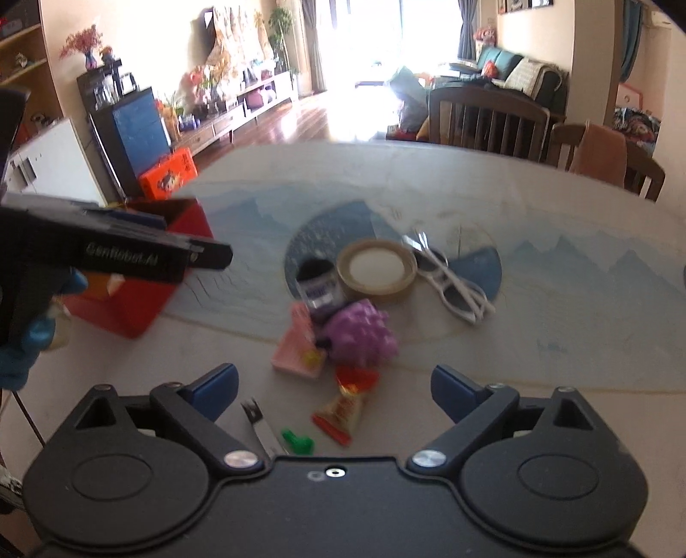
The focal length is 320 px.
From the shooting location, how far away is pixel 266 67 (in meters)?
3.27

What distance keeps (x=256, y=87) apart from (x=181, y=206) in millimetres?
3703

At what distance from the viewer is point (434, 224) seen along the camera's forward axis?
1.222 feet

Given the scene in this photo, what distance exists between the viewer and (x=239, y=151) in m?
0.62

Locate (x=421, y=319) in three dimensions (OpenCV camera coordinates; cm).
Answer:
(7.4, 2.3, 27.8)

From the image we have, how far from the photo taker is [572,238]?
0.34m

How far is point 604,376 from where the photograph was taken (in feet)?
0.68

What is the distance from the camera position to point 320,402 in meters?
0.23

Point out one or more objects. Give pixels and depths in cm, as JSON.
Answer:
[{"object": "metal clip", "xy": [260, 423], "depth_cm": 21.4}, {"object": "small black-capped bottle", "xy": [320, 283], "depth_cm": 27.8}, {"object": "purple spiky toy", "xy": [362, 335], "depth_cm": 22.1}, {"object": "pink comb", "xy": [296, 344], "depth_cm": 25.7}, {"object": "tape roll", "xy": [377, 266], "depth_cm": 30.2}, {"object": "red-orange snack packet", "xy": [343, 408], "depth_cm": 21.0}]

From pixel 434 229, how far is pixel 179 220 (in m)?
0.30

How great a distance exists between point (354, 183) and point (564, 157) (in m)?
0.78

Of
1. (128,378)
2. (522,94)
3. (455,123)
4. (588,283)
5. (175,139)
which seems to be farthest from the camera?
(175,139)

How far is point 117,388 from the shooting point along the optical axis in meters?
0.25

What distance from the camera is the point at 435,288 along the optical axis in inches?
11.85

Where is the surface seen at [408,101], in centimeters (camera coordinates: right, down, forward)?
(53.9, -147.0, 207.3)

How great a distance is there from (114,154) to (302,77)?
10.530ft

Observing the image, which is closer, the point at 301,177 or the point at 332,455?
the point at 332,455
